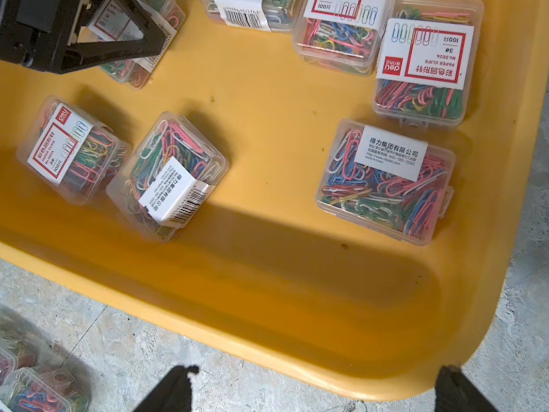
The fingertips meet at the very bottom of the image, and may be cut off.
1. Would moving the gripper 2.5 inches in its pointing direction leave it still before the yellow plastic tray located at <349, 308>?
Yes.
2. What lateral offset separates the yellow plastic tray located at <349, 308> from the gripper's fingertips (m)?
right by 0.024
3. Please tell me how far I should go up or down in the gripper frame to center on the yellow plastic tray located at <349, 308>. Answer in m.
down by 0.064
